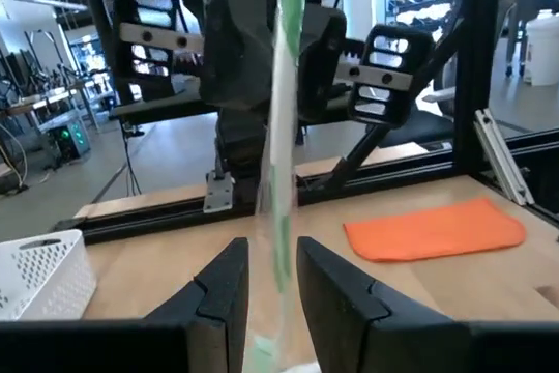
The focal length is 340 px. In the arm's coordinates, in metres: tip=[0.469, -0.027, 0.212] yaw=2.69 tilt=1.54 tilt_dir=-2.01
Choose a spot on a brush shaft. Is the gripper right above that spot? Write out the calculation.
Brush shaft: at (275, 177)
Where the gripper would land: below the picture
Gap right in the picture: about 0.007 m
Gap up in the picture: about 0.025 m
Picture right, in the arm's axes = (cos(yaw), sin(yaw)) = (cos(2.69), sin(2.69)) = (-0.900, 0.436)
Picture up, in the arm's axes = (-sin(yaw), cos(yaw)) = (-0.436, -0.900)
Move = gap right * picture right + gap up * picture up = 0.007 * (-0.900, 0.436) + 0.025 * (-0.436, -0.900) = (-0.017, -0.019) m
Target = tip + move = (0.469, -0.027) + (-0.017, -0.019) = (0.452, -0.046) m
Length of the move = sqrt((-0.017)^2 + (-0.019)^2) = 0.025 m
Lined up (within 0.02 m)? 0.025 >= 0.02, so no
